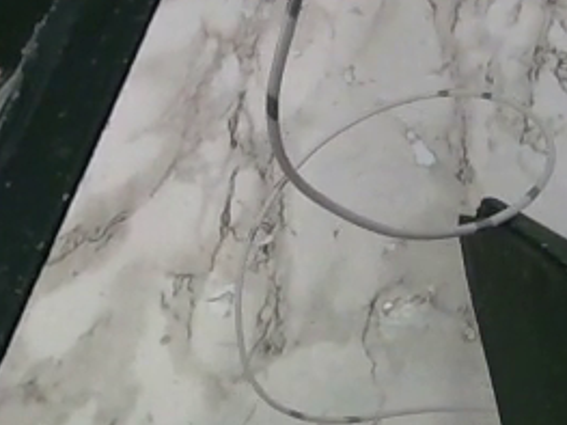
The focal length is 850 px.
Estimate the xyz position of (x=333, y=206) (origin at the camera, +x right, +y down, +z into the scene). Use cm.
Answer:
(1.9, -0.3, 32.8)

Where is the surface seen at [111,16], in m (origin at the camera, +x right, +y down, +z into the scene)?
(-0.092, -0.104, 0.438)

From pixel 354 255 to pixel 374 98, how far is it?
7.3cm

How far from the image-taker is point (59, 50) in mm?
437

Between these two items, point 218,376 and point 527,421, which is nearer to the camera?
point 527,421

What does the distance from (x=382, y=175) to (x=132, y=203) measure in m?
0.110

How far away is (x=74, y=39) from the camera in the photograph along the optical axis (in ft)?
1.435

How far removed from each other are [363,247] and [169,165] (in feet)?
0.330

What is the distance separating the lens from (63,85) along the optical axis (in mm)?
422

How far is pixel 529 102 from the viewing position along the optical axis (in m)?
0.330

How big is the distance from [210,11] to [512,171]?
0.177 m

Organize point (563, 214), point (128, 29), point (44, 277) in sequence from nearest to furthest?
point (563, 214), point (44, 277), point (128, 29)

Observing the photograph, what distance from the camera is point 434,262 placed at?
12.22 inches

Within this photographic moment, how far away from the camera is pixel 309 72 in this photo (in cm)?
37.4

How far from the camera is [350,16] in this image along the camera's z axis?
15.05 inches

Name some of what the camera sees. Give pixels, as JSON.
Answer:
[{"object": "pale cable", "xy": [285, 48]}]

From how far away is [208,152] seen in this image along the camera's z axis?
0.370 metres

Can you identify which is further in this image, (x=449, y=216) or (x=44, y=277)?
(x=44, y=277)
